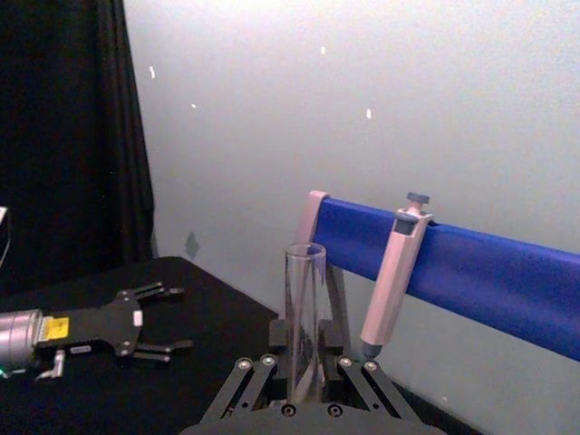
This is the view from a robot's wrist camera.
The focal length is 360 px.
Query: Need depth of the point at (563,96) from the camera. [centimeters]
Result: 31.0 centimeters
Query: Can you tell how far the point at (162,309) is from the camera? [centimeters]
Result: 67.0 centimeters
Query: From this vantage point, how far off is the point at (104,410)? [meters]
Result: 0.432 meters
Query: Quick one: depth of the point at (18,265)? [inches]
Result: 32.7 inches
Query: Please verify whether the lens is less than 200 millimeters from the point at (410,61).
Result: no
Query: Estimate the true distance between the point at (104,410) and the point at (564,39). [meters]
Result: 0.616 meters
